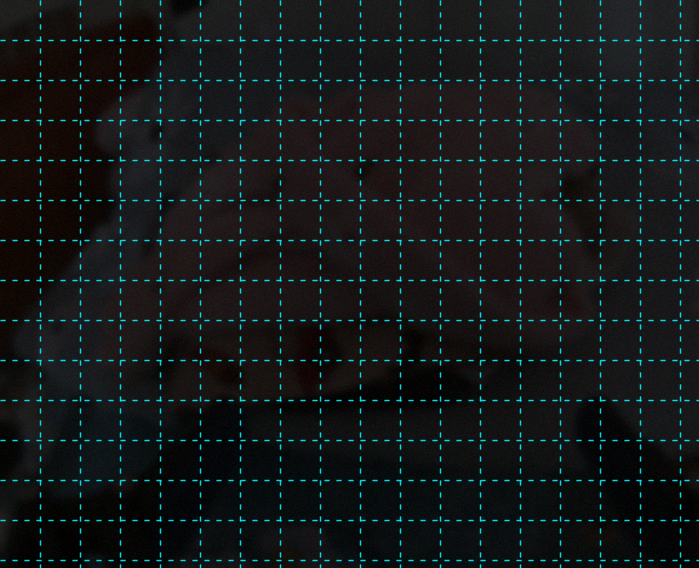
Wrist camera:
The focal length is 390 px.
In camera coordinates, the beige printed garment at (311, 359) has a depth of 0.296 m.
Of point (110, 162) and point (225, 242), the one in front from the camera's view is point (225, 242).
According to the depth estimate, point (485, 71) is 1.363 m from the camera.
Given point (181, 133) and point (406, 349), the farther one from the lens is point (181, 133).
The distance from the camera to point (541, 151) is 0.224 m.
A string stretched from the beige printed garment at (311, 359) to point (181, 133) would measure 0.761 m.
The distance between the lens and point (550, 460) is 0.268 m.
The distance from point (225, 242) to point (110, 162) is 1.206 m.
